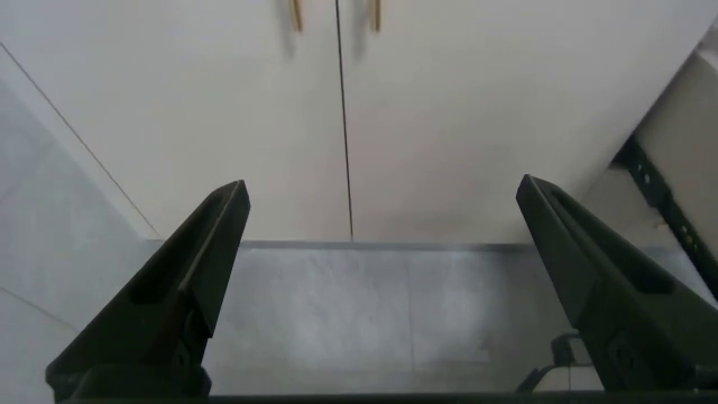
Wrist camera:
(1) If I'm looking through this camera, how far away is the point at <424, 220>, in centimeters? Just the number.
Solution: 62.8
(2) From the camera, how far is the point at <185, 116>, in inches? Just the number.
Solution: 18.5
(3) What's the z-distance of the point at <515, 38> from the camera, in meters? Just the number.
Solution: 0.383
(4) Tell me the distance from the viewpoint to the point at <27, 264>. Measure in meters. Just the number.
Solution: 0.481
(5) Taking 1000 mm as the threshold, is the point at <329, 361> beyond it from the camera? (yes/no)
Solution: No.
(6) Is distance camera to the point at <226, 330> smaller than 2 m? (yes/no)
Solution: Yes.
